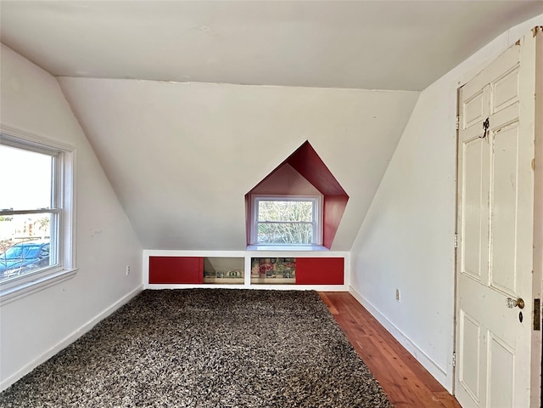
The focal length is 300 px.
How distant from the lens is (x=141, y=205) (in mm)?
3428

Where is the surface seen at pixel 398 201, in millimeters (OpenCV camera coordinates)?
(1199, -28, 2799)

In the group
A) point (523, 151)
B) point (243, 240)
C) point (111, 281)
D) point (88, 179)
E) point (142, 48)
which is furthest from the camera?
point (243, 240)

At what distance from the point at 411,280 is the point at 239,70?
220cm

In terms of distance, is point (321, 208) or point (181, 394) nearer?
point (181, 394)

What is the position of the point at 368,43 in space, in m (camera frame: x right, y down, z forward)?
(0.57, -0.94, 1.73)

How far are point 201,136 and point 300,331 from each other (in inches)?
81.3

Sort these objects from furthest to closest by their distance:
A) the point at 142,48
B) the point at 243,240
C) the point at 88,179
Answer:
1. the point at 243,240
2. the point at 88,179
3. the point at 142,48

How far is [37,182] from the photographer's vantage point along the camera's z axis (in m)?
2.27

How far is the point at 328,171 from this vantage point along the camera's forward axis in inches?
129

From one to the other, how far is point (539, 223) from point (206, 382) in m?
2.07

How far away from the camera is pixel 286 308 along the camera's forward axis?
137 inches

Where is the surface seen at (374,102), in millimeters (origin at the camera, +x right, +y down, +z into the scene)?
(872, -858, 2504)

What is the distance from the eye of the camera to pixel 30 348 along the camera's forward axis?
2.09m

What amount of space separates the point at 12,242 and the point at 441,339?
121 inches

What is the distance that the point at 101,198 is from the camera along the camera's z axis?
2.96m

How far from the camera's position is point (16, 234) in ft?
6.89

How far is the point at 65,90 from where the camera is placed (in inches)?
93.9

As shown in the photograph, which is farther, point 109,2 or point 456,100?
point 456,100

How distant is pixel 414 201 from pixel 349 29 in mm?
1512

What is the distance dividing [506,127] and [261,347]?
7.45 ft

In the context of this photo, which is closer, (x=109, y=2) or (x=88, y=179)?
(x=109, y=2)

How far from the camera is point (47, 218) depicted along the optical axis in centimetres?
238
